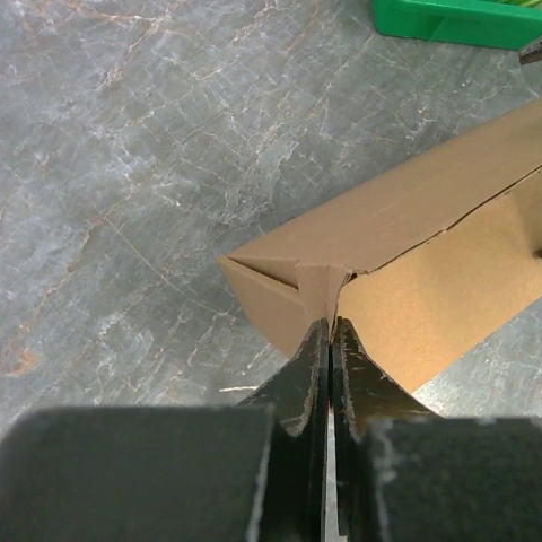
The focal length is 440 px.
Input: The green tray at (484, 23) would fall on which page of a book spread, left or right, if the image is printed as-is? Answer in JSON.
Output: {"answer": "right"}
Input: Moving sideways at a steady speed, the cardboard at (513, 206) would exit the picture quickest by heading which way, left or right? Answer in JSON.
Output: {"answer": "right"}
